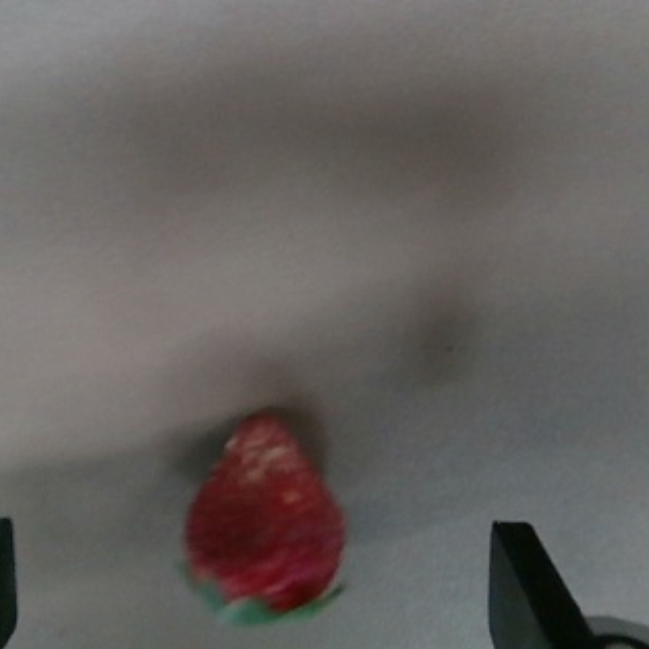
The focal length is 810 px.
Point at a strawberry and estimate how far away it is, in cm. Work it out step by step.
Position in the image: (264, 535)
Endpoints: (191, 580), (323, 484)
Apparent size = √((323 - 191)² + (580 - 484)²) = 163 px
Actual size ≈ 3.0 cm
Distance from the camera = focal length × actual size / apparent size = 810 × 3.0 / 163 = 14.9 cm
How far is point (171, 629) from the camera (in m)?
0.175
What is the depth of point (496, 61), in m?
0.136
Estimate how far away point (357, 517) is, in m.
0.165
